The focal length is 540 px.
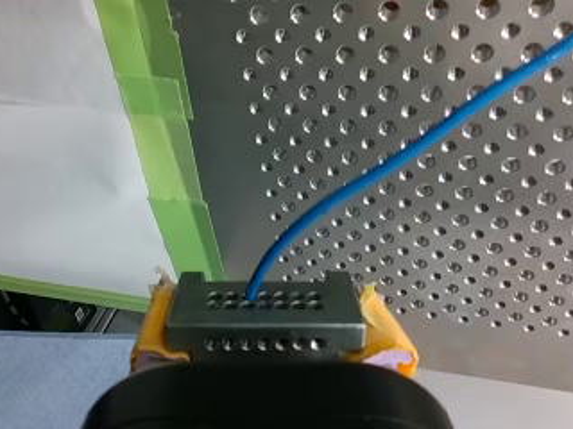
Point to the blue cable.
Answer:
(428,134)

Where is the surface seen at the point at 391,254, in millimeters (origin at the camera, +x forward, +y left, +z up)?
(348, -67, -26)

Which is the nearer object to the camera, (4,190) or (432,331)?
(432,331)

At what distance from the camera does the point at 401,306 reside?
0.381m

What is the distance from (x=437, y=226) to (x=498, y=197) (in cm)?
3.8

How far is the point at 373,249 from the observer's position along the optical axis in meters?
0.351

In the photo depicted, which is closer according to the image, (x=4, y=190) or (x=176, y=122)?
(x=176, y=122)

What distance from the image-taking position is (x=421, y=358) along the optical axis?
418 mm

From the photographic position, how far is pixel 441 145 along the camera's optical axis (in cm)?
28.5

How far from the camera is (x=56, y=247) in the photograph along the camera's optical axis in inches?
17.60

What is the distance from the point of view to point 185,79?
29.5cm

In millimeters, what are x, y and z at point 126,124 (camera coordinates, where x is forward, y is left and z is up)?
(330, 99, 56)

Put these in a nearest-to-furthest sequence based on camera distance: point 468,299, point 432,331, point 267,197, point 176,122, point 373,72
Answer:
point 373,72 → point 176,122 → point 267,197 → point 468,299 → point 432,331

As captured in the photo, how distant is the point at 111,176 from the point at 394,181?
19.0cm

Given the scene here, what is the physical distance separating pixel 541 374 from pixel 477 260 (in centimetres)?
12.3

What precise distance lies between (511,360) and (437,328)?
0.057 metres

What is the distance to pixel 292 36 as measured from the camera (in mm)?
263

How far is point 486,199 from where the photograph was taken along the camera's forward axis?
0.300 metres
